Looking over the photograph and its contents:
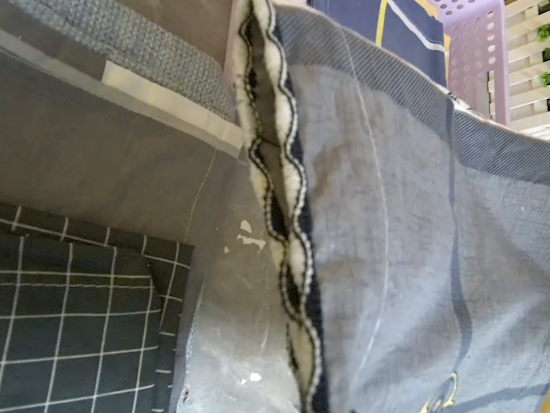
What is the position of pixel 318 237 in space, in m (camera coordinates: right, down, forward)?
(0.011, 0.007, 0.095)

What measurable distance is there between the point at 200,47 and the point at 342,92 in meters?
0.178

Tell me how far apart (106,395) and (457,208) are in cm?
17.5

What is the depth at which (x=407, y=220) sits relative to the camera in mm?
129

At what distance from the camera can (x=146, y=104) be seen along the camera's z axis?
215mm

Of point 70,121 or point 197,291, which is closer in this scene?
point 70,121

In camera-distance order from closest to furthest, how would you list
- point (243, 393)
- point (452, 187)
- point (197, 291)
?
point (452, 187), point (197, 291), point (243, 393)

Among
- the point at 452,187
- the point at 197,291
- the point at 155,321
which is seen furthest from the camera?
the point at 197,291

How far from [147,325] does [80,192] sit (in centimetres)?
6.7

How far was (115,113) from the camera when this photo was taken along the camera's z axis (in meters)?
0.206

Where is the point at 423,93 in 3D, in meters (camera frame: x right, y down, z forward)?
(0.058, -0.041, 0.142)

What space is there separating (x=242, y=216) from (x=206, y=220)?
0.098 ft

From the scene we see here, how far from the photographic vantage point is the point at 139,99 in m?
0.213

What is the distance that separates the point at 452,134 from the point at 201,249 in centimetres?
14.9

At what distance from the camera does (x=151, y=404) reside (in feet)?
0.617

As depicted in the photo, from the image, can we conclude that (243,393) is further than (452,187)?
Yes

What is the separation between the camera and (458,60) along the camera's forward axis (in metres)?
0.476

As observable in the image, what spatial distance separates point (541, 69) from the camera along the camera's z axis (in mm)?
539

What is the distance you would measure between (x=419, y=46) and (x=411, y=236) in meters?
0.342

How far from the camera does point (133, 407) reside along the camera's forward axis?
7.20 inches

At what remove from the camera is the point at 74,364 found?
6.84 inches

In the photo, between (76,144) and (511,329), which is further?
(76,144)

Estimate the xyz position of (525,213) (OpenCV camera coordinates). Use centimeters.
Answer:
(13.2, 0.4, 18.5)
